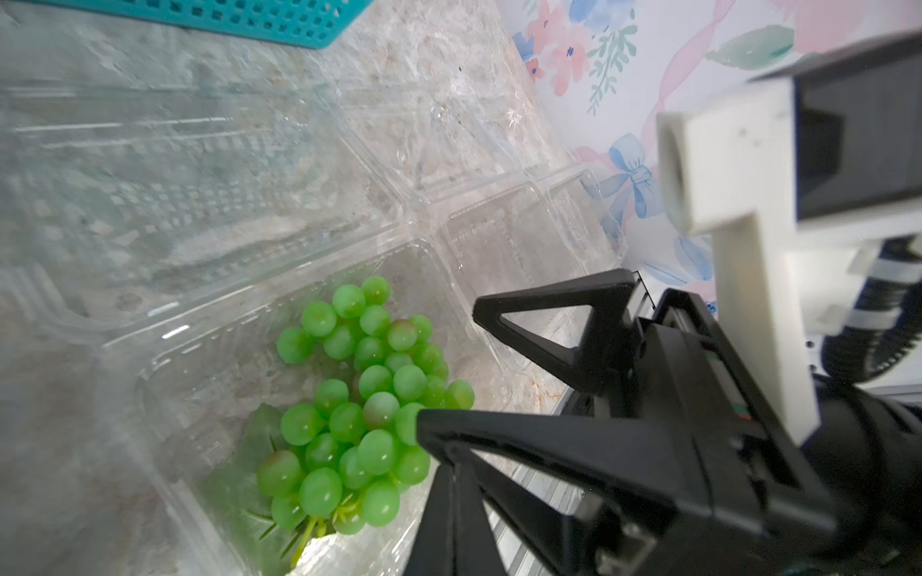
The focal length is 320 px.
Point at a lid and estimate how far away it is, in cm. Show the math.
Location: (168, 193)
Endpoints: (199, 91), (199, 301)
Span in pixels = 301 - 91 = 210 px
True span ≈ 12.8 cm
Distance from the camera = focal length × true span / span in pixels = 320 × 12.8 / 210 = 19.5 cm
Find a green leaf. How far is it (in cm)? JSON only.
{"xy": [757, 49], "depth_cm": 43.3}
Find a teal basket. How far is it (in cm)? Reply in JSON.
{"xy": [302, 22], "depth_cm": 23.5}
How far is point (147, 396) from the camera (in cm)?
15.0
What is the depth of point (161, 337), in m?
0.159
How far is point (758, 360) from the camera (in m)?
0.096
